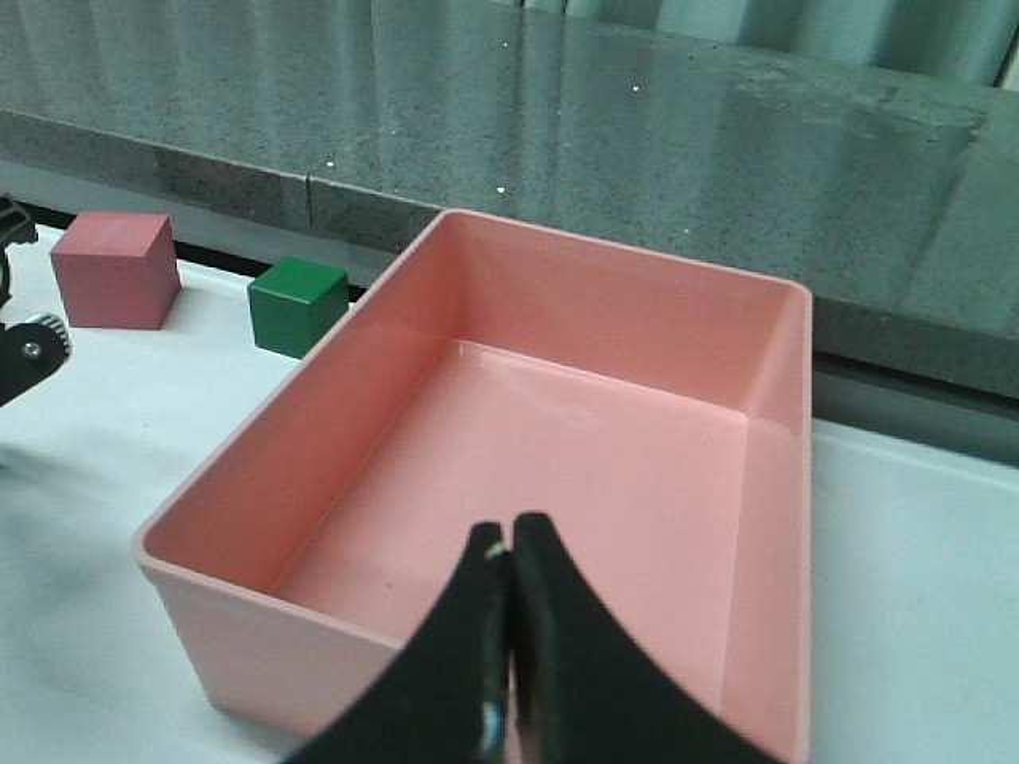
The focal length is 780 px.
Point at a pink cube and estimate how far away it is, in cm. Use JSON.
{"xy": [115, 258], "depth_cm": 51.7}
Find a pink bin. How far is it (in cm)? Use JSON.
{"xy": [613, 389], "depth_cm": 53.8}
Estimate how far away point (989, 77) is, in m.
0.95
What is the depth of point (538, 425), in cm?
49.8
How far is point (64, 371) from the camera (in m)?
0.51
